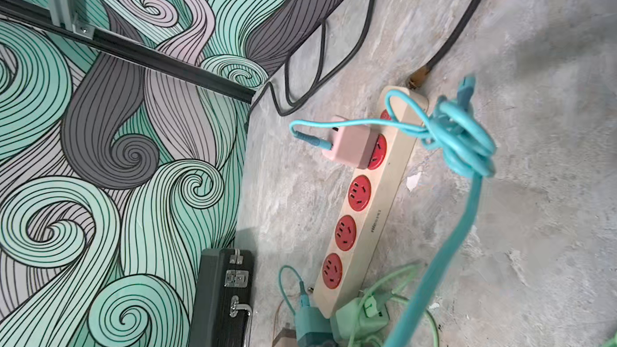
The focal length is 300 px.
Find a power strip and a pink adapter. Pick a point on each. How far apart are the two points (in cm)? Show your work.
Power strip: at (373, 187), depth ≈ 30.9 cm
Pink adapter: at (352, 139), depth ≈ 29.1 cm
Difference across the image ≈ 4.9 cm
Depth difference = 30.9 - 29.1 = 1.8 cm
Straight-line distance = √(difference across the image² + depth difference²) = √(4.9² + 1.8²) = 5.2 cm
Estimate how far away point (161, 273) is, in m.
0.68
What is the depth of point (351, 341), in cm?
29.6
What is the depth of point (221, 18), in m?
0.60
